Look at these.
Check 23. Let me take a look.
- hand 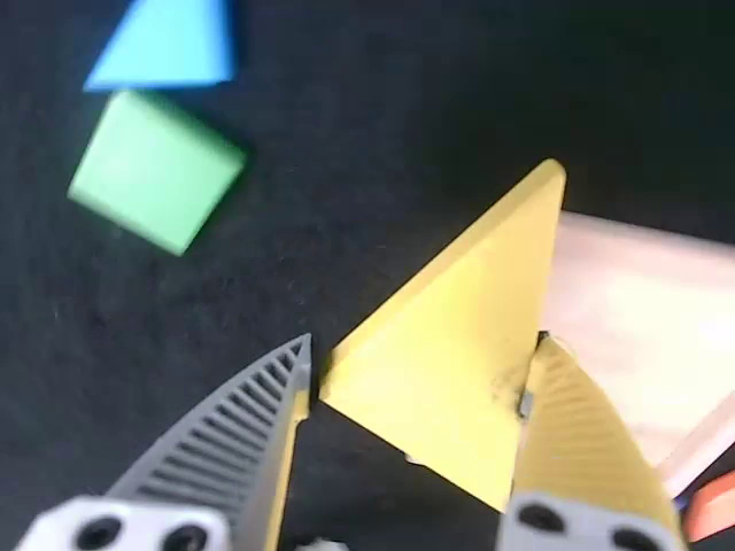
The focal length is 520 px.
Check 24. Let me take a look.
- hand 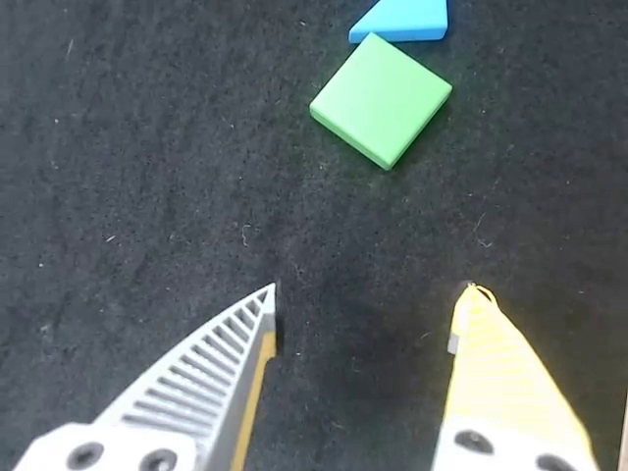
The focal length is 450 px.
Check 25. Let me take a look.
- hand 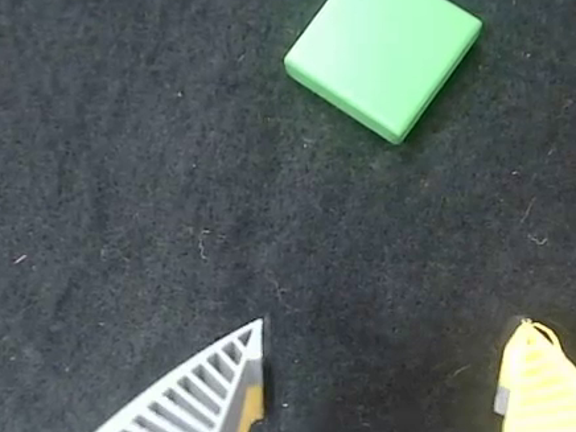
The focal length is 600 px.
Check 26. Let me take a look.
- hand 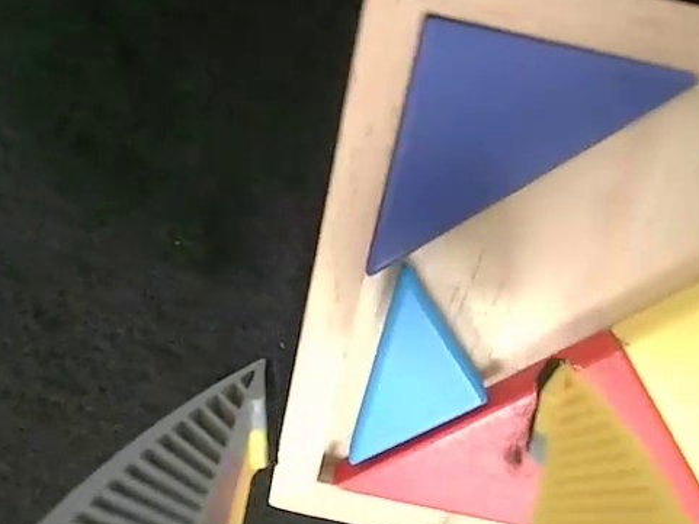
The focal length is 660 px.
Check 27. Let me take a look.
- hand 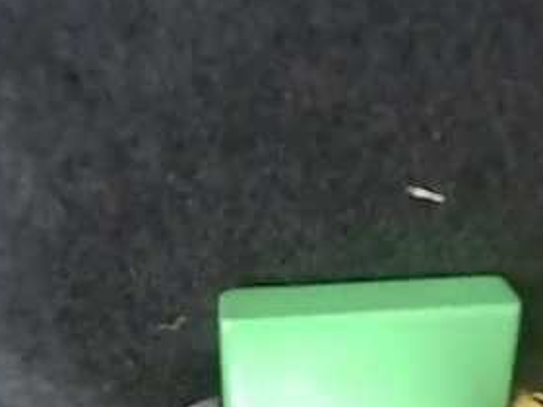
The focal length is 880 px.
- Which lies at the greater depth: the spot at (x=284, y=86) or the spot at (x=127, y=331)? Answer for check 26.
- The spot at (x=127, y=331)
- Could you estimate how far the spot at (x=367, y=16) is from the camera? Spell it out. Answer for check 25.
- One hundred fifty-two millimetres
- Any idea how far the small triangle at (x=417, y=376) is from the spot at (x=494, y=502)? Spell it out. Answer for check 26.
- Thirty-eight millimetres
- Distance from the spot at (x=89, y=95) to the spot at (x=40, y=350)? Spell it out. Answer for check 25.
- Sixty-nine millimetres
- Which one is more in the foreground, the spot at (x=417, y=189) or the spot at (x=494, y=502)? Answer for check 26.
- The spot at (x=417, y=189)
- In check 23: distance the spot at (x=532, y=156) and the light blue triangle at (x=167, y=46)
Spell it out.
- Ninety-five millimetres
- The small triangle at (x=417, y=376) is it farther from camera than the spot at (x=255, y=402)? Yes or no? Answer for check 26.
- Yes
